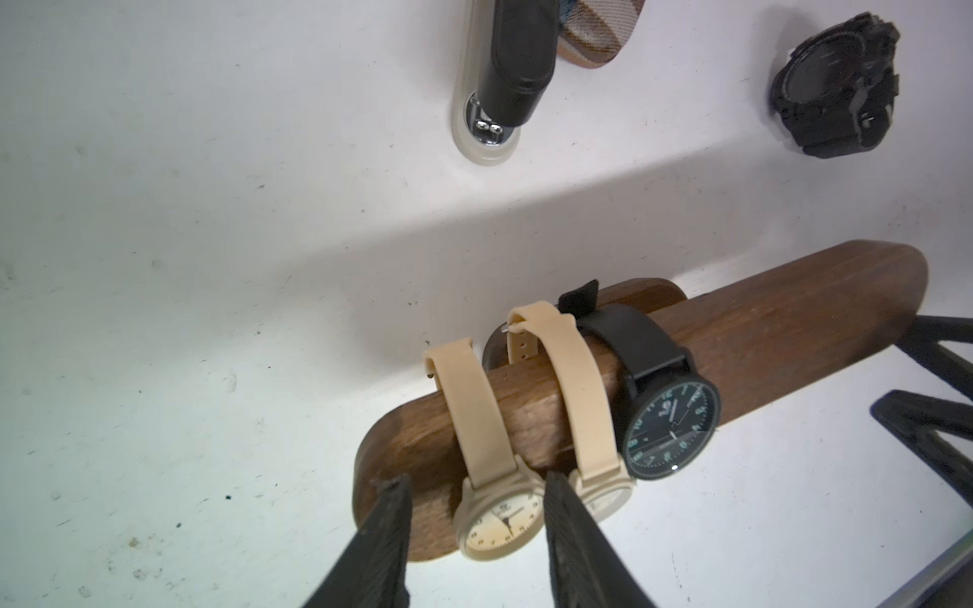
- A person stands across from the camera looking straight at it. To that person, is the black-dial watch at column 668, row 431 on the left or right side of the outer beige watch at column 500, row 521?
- Left.
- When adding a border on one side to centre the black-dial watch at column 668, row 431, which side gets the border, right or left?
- Right.
